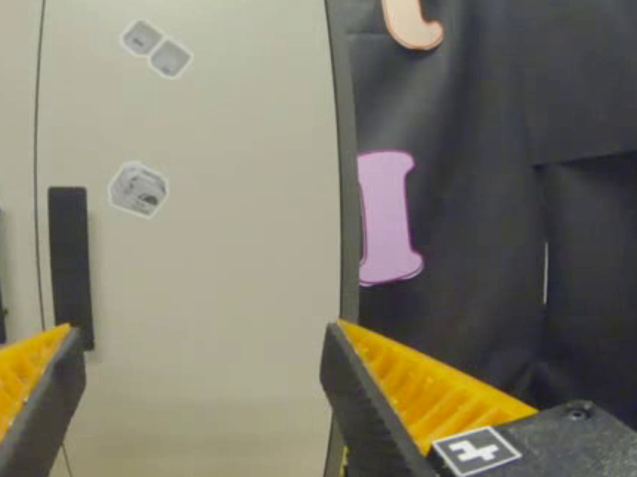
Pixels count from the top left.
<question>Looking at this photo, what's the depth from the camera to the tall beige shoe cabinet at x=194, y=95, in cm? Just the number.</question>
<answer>35.4</answer>
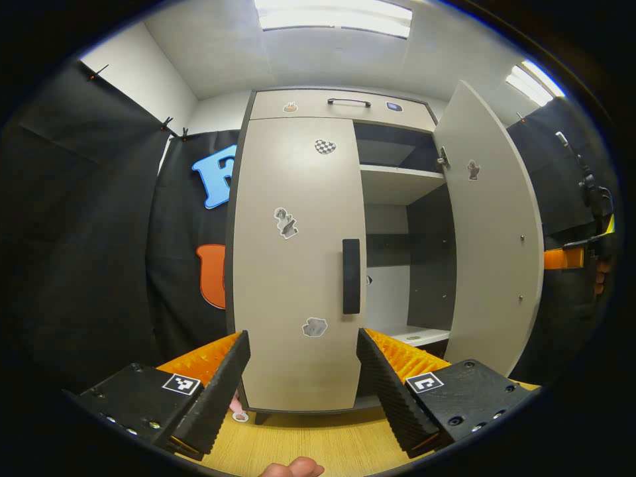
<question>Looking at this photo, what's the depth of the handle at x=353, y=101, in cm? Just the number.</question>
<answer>42.2</answer>
